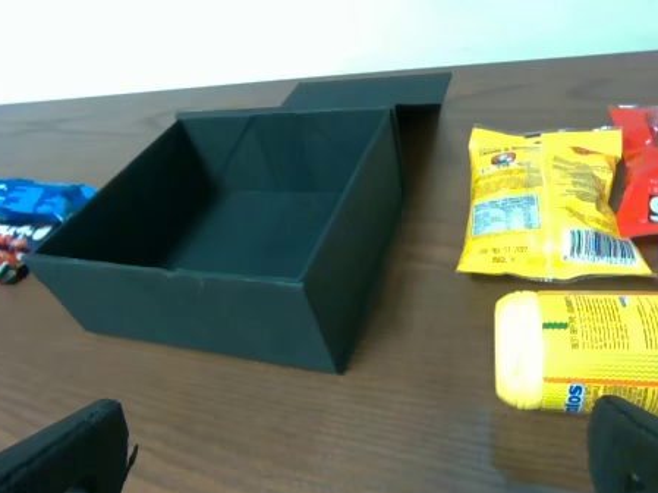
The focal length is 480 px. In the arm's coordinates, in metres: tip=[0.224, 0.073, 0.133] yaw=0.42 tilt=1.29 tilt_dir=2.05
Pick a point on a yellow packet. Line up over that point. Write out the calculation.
Yellow packet: at (541, 232)
Spot straight below the gripper: below the image
Error right in the image ≈ 0.094 m
Error up in the image ≈ 0.183 m
Image right, in the arm's axes = (cos(yaw), sin(yaw)) = (cos(0.42), sin(0.42)) = (0.913, 0.408)
Image up, in the arm's axes = (-sin(yaw), cos(yaw)) = (-0.408, 0.913)
Move = error right · image right + error up · image up = 0.094 · (0.913, 0.408) + 0.183 · (-0.408, 0.913) = (0.011, 0.205) m
Goal = tip + move = (0.224, 0.073) + (0.011, 0.205) = (0.235, 0.278) m
Length of the move = √(0.011² + 0.205²) = 0.205 m
Lined up already (within 0.02 m)? 0.205 ≥ 0.02, so no
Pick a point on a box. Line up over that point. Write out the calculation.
Box: at (216, 257)
Spot straight below the gripper: below the image
Error right in the image ≈ -0.141 m
Error up in the image ≈ 0.243 m
Image right, in the arm's axes = (cos(yaw), sin(yaw)) = (cos(0.42), sin(0.42)) = (0.913, 0.408)
Image up, in the arm's axes = (-sin(yaw), cos(yaw)) = (-0.408, 0.913)
Move = error right · image right + error up · image up = -0.141 · (0.913, 0.408) + 0.243 · (-0.408, 0.913) = (-0.228, 0.164) m
Goal = tip + move = (0.224, 0.073) + (-0.228, 0.164) = (-0.004, 0.237) m
Length of the move = √((-0.228)² + 0.164²) = 0.281 m
Lined up already (within 0.02 m)? 0.281 ≥ 0.02, so no
